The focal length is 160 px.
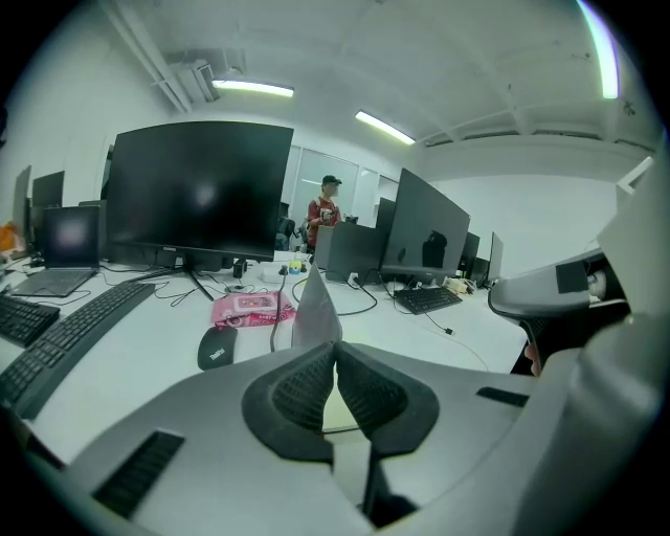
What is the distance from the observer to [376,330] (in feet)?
1.242

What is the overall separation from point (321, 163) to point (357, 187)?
37.51 inches

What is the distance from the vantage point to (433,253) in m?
0.673

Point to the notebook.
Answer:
[312,315]

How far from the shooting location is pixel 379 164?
3.433 meters

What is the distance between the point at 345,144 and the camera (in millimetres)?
3036

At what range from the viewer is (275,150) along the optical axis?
0.349 m

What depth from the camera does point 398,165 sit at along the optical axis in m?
3.613

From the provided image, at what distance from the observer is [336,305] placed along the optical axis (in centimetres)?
48.5

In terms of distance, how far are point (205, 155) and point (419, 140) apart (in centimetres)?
444.3

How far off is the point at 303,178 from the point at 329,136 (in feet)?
3.753

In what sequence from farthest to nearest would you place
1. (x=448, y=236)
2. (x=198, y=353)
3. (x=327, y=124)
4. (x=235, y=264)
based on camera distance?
(x=327, y=124), (x=448, y=236), (x=235, y=264), (x=198, y=353)

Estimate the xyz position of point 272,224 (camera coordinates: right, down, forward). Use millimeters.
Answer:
(-164, -109, 405)

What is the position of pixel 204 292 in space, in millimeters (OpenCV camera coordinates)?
(-354, 76, 363)

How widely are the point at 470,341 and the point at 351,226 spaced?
569 millimetres

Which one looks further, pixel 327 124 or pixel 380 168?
pixel 380 168

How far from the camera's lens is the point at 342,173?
10.485 feet

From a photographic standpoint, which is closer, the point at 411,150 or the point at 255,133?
the point at 255,133
